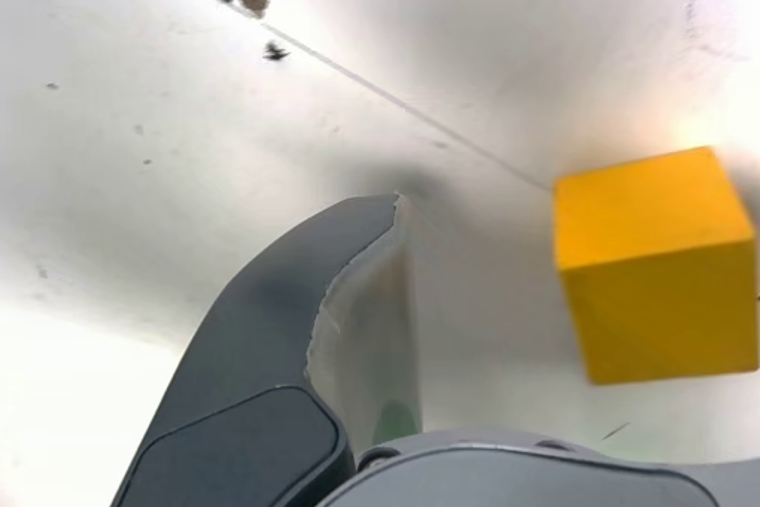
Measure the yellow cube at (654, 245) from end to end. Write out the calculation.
Actual size ≈ 5.4 cm
Endpoints: (646, 159), (668, 376)
Size in pixels = sqrt((668 - 646)^2 + (376 - 159)^2) = 218 px
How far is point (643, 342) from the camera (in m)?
0.133
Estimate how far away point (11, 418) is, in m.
0.302
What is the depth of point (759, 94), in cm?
13.6
